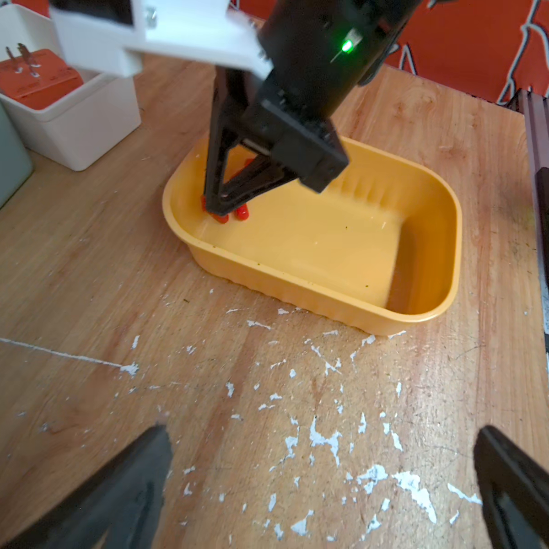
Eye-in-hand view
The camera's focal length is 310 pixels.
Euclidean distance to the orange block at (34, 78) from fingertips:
379 millimeters
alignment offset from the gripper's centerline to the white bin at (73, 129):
left 225 millimeters, up 65 millimeters
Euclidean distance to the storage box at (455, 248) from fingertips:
216 millimeters
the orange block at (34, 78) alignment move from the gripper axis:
left 258 millimeters, up 103 millimeters
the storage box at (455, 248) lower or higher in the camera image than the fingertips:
higher
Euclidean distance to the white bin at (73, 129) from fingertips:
338 millimeters
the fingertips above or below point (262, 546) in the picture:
above
